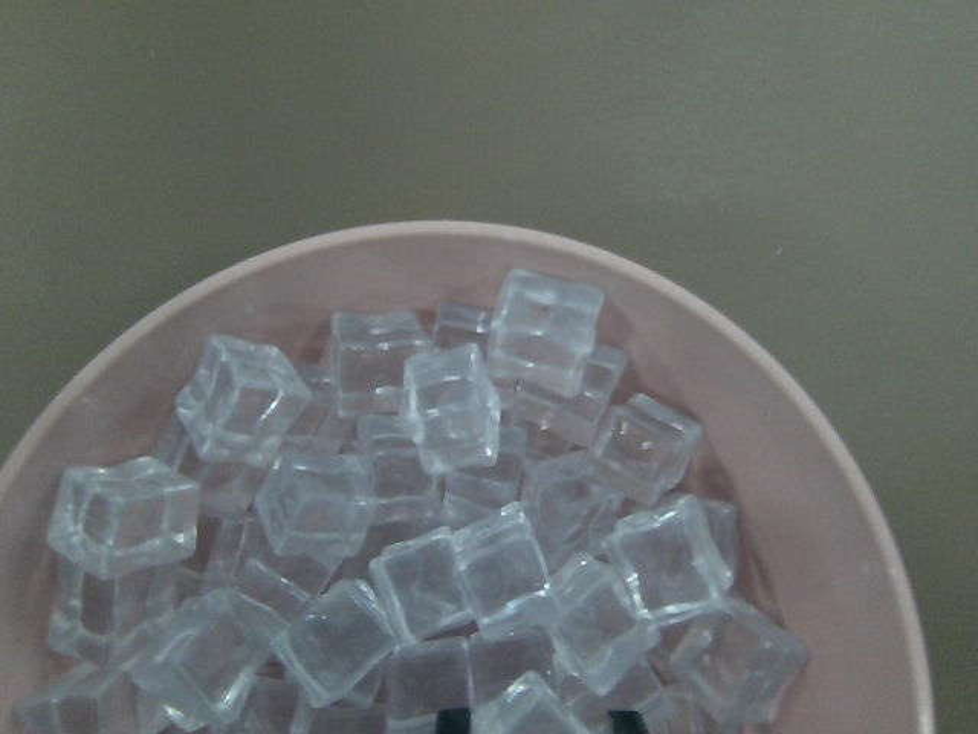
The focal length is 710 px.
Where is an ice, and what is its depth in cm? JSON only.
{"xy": [451, 407], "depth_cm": 17.7}
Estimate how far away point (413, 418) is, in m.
0.18
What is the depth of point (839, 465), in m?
0.16
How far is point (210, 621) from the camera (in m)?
0.17
